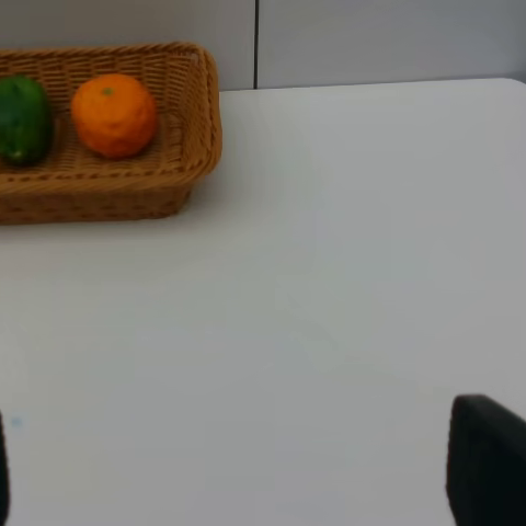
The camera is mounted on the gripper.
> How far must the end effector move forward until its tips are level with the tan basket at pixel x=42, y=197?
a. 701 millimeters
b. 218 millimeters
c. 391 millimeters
c
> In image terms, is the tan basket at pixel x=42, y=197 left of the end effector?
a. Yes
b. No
a
